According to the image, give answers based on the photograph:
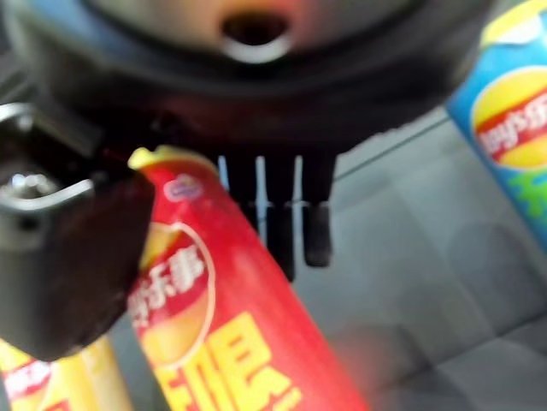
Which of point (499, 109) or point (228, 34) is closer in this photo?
point (228, 34)

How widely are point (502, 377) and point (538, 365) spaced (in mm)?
23

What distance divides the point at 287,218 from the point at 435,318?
0.688 ft

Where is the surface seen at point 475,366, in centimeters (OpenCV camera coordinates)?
(15.3, 11.5, 19.3)

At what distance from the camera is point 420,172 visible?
10.89 inches

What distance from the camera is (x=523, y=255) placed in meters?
0.242

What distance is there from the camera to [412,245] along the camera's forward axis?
0.264 meters

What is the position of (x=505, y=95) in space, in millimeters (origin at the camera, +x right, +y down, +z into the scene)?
(119, -61, 131)

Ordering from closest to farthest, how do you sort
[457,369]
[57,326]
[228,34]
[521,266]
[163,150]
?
[228,34] < [57,326] < [163,150] < [457,369] < [521,266]

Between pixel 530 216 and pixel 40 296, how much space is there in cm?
21.6

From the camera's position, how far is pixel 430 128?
0.284 m

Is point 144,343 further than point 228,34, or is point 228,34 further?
point 144,343

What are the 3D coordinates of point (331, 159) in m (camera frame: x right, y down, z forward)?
(0.025, -0.023, 0.109)

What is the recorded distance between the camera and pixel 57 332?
0.257ft

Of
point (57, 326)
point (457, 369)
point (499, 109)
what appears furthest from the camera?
point (457, 369)

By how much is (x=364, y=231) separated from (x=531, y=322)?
0.153 m

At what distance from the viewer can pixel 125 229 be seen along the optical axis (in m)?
0.073

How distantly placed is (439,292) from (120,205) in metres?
0.283

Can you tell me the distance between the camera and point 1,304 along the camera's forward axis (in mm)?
68

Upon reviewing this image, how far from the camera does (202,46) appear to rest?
45mm

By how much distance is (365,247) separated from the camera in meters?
0.272

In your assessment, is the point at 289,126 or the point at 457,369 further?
the point at 457,369

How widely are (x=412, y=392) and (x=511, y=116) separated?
0.209m
